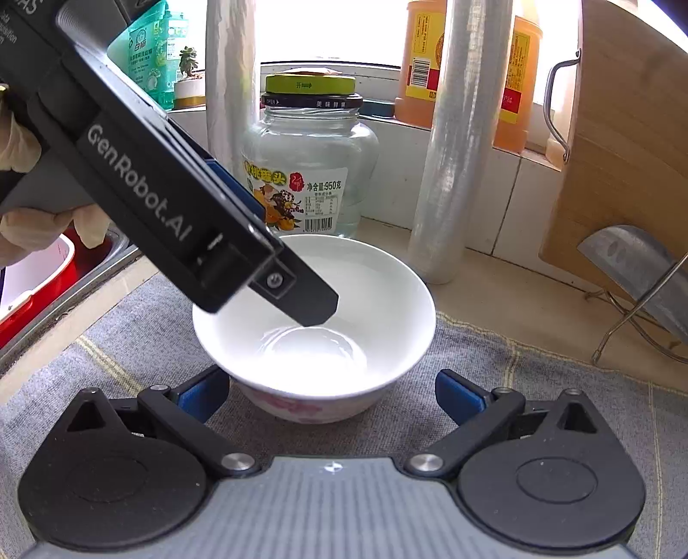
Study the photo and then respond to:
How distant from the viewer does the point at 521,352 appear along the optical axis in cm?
19.1

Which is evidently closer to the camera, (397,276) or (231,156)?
(397,276)

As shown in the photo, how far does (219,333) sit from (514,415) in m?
0.12

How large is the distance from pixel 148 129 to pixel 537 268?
1.107 ft

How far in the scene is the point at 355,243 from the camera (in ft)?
0.60

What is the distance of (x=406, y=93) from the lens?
0.854ft

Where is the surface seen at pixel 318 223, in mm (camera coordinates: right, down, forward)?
(-12, -56, 249)

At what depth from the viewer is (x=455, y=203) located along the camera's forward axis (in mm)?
214

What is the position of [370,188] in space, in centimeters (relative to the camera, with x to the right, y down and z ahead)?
(3.9, -11.0, 31.6)

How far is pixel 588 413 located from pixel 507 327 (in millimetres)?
162

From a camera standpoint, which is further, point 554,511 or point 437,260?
point 437,260

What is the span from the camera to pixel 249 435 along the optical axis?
14.0 centimetres

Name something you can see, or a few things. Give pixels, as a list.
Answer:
- red basin [34,275]

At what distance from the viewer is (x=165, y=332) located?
18.8 centimetres

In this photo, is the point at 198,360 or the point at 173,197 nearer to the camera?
the point at 173,197

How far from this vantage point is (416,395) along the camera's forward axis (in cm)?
16.2

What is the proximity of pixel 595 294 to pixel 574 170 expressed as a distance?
6.47 inches

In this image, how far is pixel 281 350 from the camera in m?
0.18
